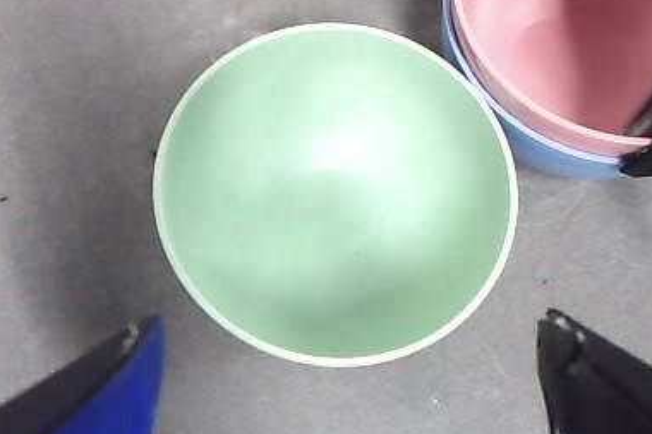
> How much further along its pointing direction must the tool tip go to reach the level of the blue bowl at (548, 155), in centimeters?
22.9
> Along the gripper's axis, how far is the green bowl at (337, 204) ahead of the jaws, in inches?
10.2
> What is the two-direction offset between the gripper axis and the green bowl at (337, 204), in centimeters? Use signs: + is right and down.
[-0.9, 7.8]
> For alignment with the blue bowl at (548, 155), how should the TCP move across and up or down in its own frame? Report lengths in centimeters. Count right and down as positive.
[8.7, 4.1]
